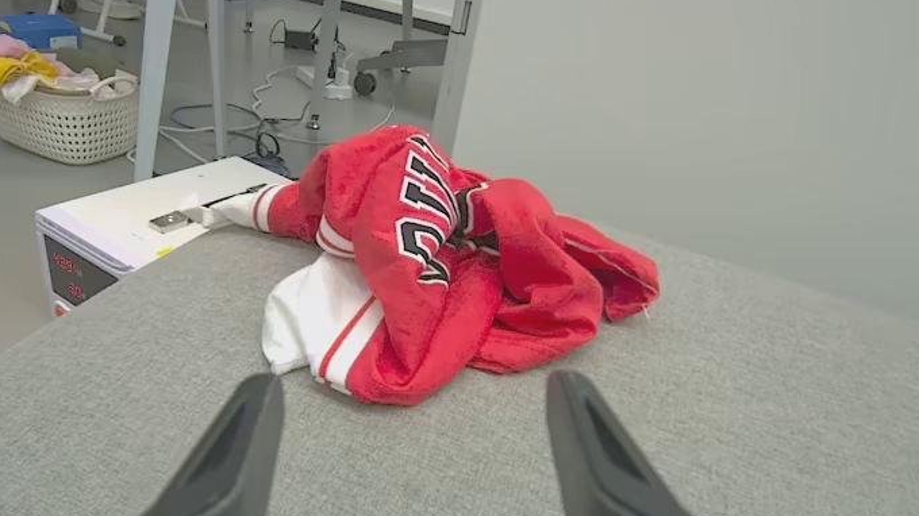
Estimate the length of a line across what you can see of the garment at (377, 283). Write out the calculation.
Physical size ≈ 15.3 cm
Endpoints: (262, 340), (546, 201)
Size in pixels = sqrt((546 - 262)^2 + (340 - 201)^2) = 316 px
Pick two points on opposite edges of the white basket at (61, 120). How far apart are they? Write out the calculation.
Physical size ≈ 12.4 cm
Endpoints: (61, 161), (62, 95)
Size in pixels = sqrt((62 - 61)^2 + (161 - 95)^2) = 66 px
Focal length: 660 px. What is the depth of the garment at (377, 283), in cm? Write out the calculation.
Distance from the camera = focal length * physical size / size in pixels = 660 * 15.3 / 316 = 32.0 cm
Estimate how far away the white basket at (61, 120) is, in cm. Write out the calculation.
Distance from the camera = focal length * physical size / size in pixels = 660 * 12.4 / 66 = 124.0 cm
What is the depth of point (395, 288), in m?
0.292
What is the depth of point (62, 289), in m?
0.846
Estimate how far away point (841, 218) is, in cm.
64.0
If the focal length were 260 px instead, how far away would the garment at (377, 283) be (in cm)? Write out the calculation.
Distance from the camera = focal length * physical size / size in pixels = 260 * 15.3 / 316 = 12.6 cm
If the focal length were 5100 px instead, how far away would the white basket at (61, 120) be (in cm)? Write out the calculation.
Distance from the camera = focal length * physical size / size in pixels = 5100 * 12.4 / 66 = 958.2 cm
